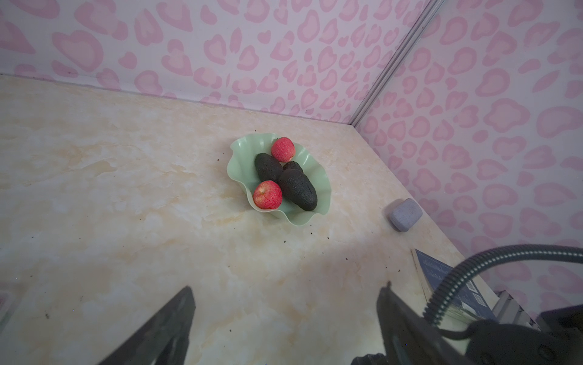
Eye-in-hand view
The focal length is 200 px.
What is the depth value of the fruit bowl at (240, 158) in inches?
Answer:
16.4
I'd like the distance from the camera to the spot at pixel (441, 338). Give it in inches.
Answer:
2.5
How far away does the spot at pixel (305, 99) sit from the point where this was shot in inches?
Answer:
29.5
Which lies at the greater depth: the spot at pixel (181, 185) or the spot at pixel (295, 133)?
Answer:
spot at pixel (295, 133)
How much farther off is the spot at pixel (121, 67) than the spot at pixel (146, 208) in inches?
Answer:
5.4
